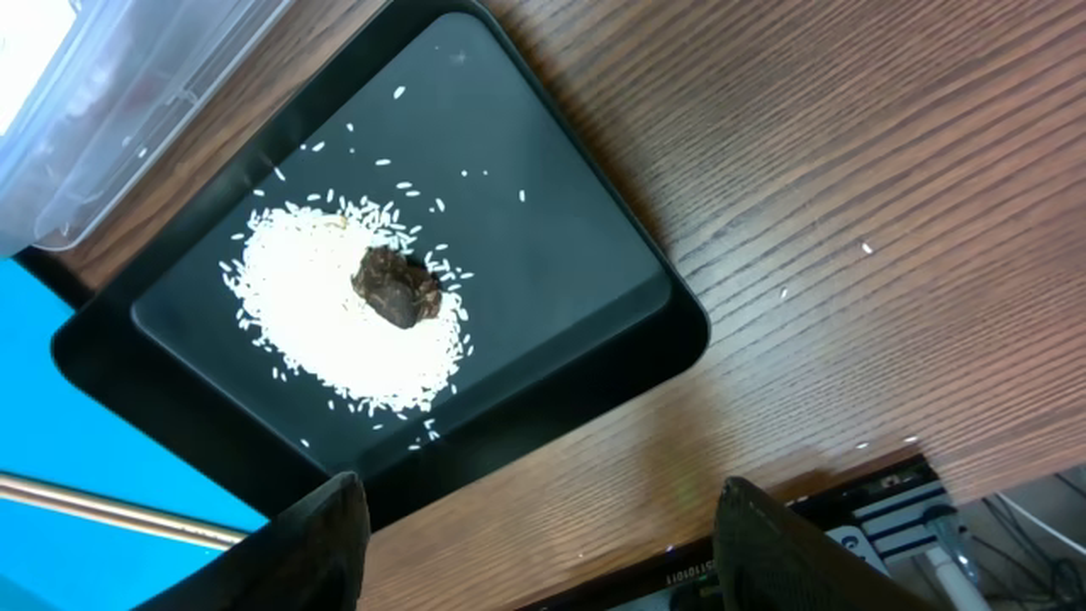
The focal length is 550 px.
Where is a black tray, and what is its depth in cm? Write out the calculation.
Location: (598, 330)
Endpoints: (237, 154), (531, 448)
Span in the image = √((531 - 237)² + (448 - 154)²) = 416 px
True span ≈ 20.0 cm
Depth = focal length × true span / span in the image = 550 × 20.0 / 416 = 26.4 cm
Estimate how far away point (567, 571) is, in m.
0.381
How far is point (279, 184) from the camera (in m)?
0.254
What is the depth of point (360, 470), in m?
0.351
